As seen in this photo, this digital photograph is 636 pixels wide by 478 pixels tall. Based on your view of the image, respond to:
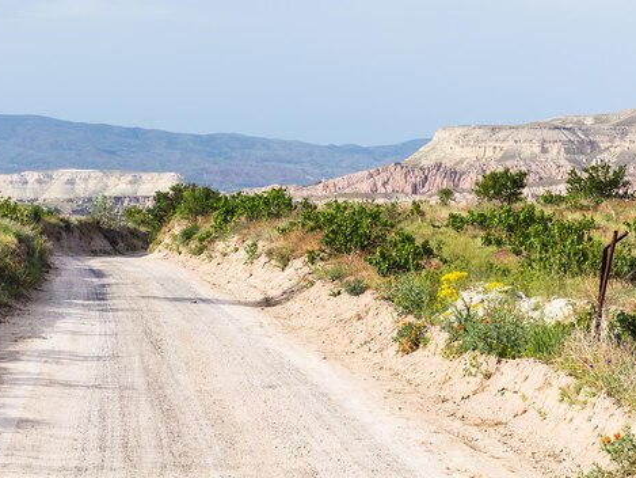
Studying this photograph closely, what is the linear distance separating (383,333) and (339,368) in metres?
2.28

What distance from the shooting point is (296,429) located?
9867 mm

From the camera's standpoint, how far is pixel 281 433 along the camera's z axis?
31.7 ft

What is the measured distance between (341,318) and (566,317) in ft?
21.2

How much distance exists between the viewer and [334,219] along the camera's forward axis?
2638cm

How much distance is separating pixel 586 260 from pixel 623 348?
25.0ft

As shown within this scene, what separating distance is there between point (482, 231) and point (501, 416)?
17500mm

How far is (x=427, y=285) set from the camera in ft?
54.9

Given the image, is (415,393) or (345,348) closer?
(415,393)

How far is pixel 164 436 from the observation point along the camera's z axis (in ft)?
30.5

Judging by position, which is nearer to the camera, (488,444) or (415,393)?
(488,444)

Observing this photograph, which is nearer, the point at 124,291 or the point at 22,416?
the point at 22,416

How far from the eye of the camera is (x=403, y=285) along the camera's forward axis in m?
16.6

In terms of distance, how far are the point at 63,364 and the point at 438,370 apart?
244 inches

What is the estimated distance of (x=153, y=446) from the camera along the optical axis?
29.3ft

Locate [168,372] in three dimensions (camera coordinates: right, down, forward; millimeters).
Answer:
(-2416, 2165, 12716)

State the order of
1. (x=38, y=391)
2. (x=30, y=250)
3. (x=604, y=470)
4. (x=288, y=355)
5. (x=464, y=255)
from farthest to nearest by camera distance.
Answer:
(x=30, y=250), (x=464, y=255), (x=288, y=355), (x=38, y=391), (x=604, y=470)

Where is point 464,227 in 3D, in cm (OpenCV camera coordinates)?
(522, -41, 2862)

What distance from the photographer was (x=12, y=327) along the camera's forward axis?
53.7ft

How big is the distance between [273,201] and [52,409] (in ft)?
94.2

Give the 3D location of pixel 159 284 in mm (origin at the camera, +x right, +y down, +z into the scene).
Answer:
(-5375, 1540, 26576)

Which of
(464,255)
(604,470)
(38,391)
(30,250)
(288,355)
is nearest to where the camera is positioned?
(604,470)

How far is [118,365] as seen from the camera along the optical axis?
13.0 metres
